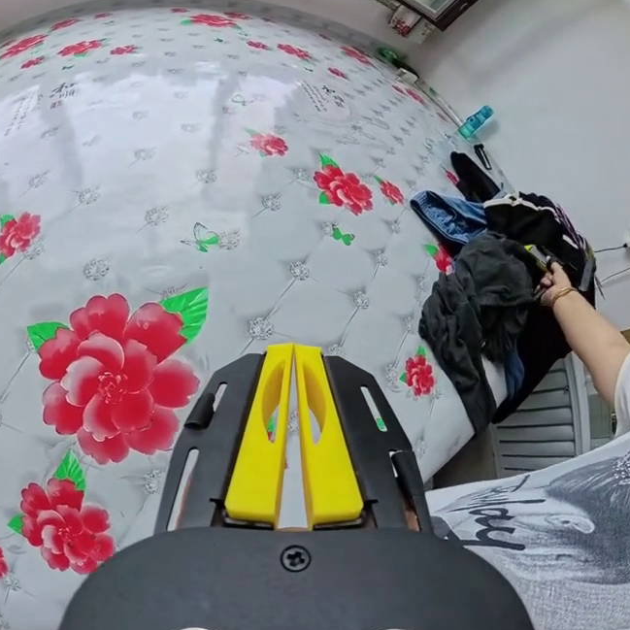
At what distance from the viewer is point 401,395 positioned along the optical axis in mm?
318

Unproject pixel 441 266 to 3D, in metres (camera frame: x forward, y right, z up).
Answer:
(0.460, 0.225, 0.091)

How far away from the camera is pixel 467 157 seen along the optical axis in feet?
2.349

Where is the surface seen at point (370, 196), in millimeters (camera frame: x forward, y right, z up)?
(432, 92, 198)

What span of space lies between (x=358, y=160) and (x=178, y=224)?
0.354 metres

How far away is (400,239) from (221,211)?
27.8cm

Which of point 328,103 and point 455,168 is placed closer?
point 328,103

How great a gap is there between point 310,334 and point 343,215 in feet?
0.632

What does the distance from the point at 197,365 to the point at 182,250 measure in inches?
4.67

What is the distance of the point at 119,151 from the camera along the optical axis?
0.852ft

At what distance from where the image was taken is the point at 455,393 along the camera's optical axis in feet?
1.219

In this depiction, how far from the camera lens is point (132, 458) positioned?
171 mm

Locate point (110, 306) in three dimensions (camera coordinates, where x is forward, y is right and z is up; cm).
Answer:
(20.6, -18.4, 1.3)

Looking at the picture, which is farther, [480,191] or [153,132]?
[480,191]

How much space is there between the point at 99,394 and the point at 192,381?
8.4 centimetres

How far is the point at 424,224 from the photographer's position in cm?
48.4

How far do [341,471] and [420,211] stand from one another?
511mm

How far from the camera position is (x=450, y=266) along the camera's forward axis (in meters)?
0.478

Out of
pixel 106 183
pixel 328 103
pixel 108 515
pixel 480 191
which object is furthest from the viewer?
pixel 480 191

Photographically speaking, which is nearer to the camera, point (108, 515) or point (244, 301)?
point (108, 515)

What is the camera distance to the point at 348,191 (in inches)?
16.10

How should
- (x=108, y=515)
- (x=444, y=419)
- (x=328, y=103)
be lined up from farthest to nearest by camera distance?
(x=328, y=103) > (x=444, y=419) > (x=108, y=515)

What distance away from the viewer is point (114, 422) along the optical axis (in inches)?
6.87
